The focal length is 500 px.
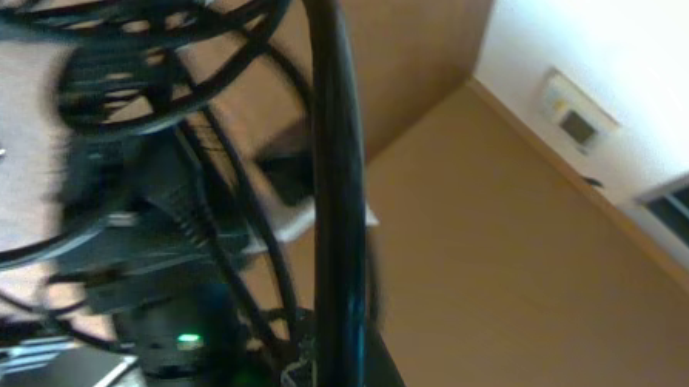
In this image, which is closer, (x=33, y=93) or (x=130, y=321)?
(x=130, y=321)

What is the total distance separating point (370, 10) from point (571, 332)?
692 mm

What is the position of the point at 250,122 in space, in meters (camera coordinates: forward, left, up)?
(0.537, 0.101, 0.077)

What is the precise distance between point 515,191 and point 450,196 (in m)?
0.123

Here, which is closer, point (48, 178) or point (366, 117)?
point (48, 178)

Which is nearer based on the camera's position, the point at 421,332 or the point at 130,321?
the point at 130,321

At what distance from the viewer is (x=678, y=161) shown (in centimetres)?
67.7

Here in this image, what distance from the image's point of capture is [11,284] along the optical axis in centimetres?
47.5

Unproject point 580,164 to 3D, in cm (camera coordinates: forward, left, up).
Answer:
(91.2, -43.3, 5.4)

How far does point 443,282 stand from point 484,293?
77 millimetres

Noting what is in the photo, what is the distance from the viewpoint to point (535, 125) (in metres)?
0.941

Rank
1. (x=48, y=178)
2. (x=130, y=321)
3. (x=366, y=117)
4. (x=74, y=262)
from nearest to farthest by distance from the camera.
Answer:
(x=74, y=262)
(x=130, y=321)
(x=48, y=178)
(x=366, y=117)

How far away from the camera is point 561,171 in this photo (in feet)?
3.122

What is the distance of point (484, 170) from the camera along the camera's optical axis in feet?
3.184

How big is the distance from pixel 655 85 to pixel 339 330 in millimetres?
675

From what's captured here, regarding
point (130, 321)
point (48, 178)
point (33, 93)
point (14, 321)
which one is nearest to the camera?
point (130, 321)

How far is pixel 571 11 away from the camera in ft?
2.075

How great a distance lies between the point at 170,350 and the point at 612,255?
2.931 feet

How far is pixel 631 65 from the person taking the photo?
615mm

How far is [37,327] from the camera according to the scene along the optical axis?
1.856ft

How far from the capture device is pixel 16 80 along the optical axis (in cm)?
30.2

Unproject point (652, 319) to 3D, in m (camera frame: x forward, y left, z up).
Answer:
(0.889, -0.546, -0.223)

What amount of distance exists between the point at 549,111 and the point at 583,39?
8.93 inches
